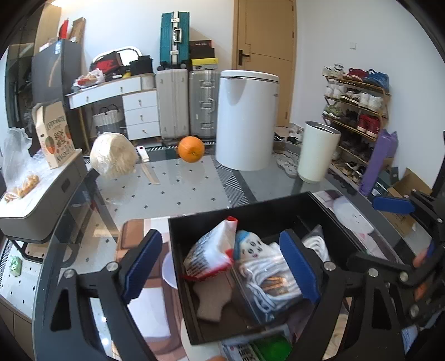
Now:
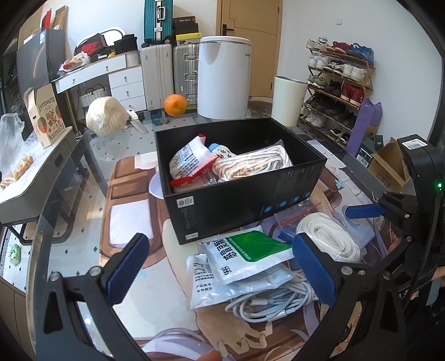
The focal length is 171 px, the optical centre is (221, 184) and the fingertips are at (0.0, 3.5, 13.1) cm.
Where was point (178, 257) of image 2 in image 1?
[199, 357]
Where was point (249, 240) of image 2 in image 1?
[275, 353]
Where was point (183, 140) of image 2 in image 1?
[203, 227]
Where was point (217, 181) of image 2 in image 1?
[246, 285]
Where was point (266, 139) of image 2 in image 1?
[298, 214]
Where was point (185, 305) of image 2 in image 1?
out of view
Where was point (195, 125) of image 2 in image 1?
[218, 211]
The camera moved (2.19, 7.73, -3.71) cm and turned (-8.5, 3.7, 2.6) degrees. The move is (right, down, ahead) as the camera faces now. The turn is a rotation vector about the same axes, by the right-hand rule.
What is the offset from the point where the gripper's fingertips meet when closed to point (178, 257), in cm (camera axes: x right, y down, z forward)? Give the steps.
Match in image 1: (199, 357)
Lens distortion: too large to triangulate
Depth by eye ≈ 15.6 cm
Right of the camera ≈ -4.3 cm
Down from the camera ≈ 7.3 cm
Offset = (right, down, depth) - fingertips = (-4.3, 7.3, 15.6) - (0.0, 3.5, 13.1) = (-4.3, 3.8, 2.5) cm
Between the fingers? no
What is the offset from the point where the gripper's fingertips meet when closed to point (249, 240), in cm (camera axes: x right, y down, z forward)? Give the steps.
Match in image 1: (275, 353)
Lens distortion: too large to triangulate
Depth by eye ≈ 14.4 cm
Right of the camera ≈ 2.4 cm
Down from the camera ≈ 4.9 cm
Offset = (right, down, depth) - fingertips = (2.4, 4.9, 14.4) - (0.0, 3.5, 13.1) = (2.4, 1.4, 1.3) cm
Between the fingers? maybe
